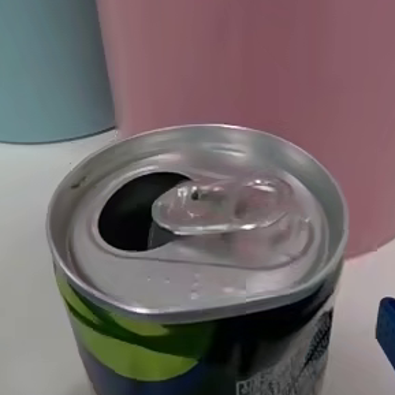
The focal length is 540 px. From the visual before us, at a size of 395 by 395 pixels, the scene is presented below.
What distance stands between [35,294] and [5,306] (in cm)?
1.2

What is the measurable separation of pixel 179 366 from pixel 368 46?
125mm

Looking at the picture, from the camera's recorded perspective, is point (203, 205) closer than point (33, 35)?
Yes

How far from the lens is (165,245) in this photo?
9.0 cm

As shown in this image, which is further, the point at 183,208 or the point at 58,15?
the point at 58,15

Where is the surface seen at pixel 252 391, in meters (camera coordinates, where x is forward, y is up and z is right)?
(0.089, -0.031, 0.009)

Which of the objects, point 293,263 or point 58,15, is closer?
point 293,263

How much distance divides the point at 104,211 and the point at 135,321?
0.026 m

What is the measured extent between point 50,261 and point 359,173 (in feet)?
0.431

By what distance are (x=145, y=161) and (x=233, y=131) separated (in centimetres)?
1.9

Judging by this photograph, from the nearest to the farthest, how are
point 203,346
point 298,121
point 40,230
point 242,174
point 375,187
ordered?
point 203,346 → point 242,174 → point 298,121 → point 375,187 → point 40,230

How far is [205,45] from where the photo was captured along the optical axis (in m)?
0.169

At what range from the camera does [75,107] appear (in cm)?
29.3

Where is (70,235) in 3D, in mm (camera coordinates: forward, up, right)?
(93, -7, -22)

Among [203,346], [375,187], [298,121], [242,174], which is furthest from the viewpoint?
[375,187]

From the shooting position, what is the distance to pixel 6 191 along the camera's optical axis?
0.892 feet

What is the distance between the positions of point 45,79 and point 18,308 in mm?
126

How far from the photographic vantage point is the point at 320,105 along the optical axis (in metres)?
0.178

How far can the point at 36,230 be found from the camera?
0.812 ft

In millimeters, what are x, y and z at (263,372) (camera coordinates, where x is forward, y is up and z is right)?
(88, -28, 10)

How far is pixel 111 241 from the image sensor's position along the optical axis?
0.092 m

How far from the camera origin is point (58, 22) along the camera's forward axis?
0.856ft

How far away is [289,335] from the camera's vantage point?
8.6 centimetres
